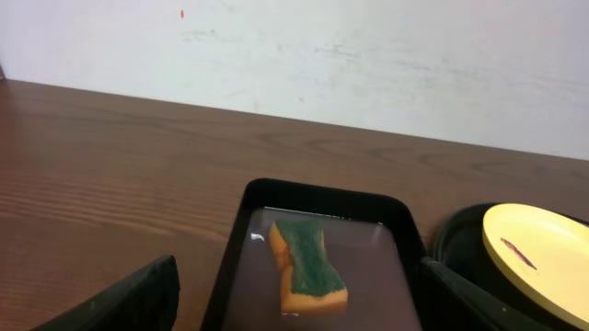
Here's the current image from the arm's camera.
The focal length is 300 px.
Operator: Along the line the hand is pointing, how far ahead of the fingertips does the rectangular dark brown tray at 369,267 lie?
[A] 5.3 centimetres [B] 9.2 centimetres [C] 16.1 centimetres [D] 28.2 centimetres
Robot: [C]
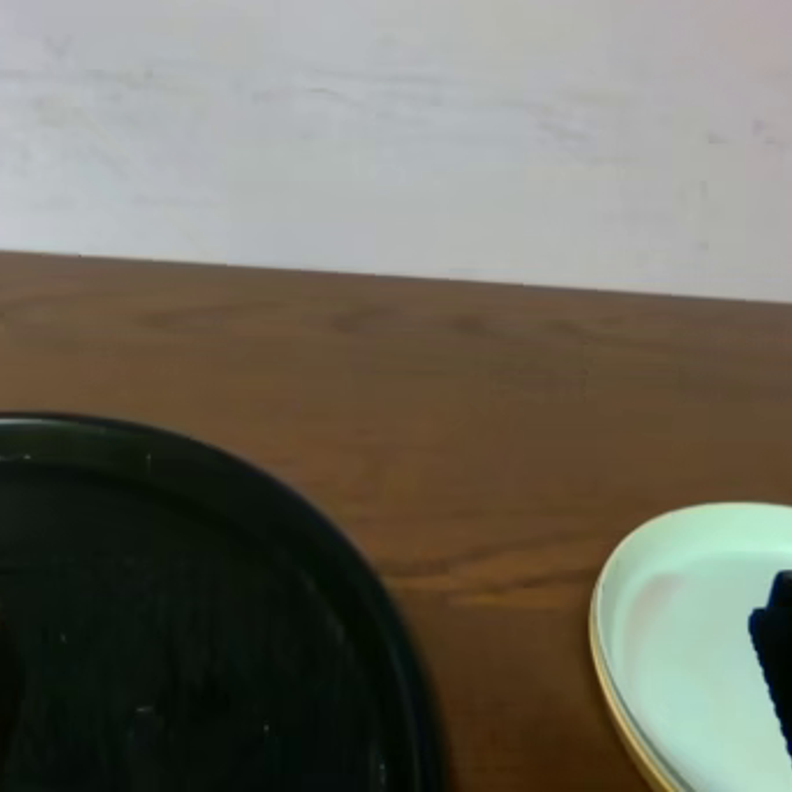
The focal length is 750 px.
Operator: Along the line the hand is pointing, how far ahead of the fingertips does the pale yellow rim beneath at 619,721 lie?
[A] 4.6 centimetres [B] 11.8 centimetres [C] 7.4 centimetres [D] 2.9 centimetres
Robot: [B]
